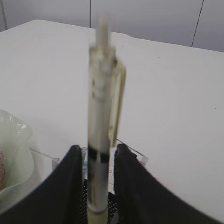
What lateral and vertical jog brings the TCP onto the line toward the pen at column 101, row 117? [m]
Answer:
right: 0.002, up: 0.026
